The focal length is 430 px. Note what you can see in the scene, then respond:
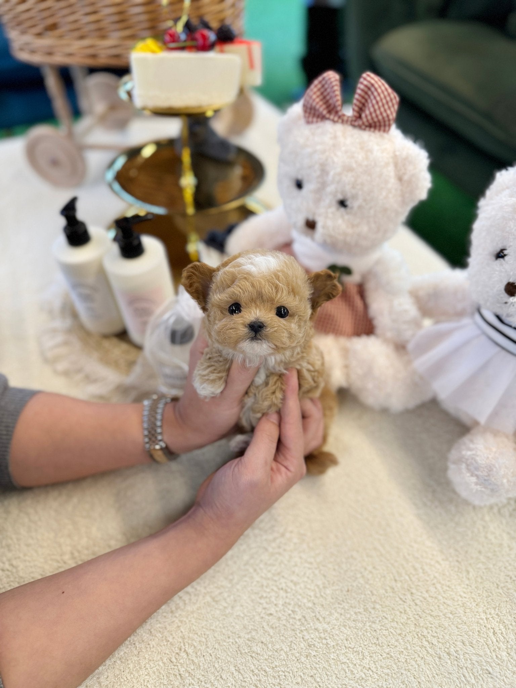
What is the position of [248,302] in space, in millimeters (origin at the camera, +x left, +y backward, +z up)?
(9, -377, 36)

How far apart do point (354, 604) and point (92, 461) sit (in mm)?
386

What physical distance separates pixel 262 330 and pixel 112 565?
323 millimetres

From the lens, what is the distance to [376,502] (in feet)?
2.02

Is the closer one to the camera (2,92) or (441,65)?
(441,65)

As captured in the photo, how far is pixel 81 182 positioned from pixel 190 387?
914 mm

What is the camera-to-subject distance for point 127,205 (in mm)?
1146

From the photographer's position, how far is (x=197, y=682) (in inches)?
18.6

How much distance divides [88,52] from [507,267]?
87 centimetres

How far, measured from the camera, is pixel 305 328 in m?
0.41

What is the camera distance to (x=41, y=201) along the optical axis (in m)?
1.14

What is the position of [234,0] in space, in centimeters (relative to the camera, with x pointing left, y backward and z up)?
(5, -87, 70)

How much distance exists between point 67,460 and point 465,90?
1181 millimetres

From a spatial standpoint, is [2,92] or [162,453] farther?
[2,92]

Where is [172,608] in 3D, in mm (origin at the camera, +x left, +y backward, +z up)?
(103, -521, -320)

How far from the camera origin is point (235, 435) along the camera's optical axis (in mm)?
587

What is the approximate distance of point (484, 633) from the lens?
0.51 meters

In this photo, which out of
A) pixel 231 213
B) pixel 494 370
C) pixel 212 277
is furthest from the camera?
pixel 231 213

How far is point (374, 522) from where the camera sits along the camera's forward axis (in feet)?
1.96

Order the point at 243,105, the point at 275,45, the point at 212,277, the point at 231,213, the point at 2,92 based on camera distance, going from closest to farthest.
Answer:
the point at 212,277, the point at 231,213, the point at 243,105, the point at 2,92, the point at 275,45

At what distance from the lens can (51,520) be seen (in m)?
0.59

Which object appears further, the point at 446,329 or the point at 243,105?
the point at 243,105

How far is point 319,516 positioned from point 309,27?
6.63 feet
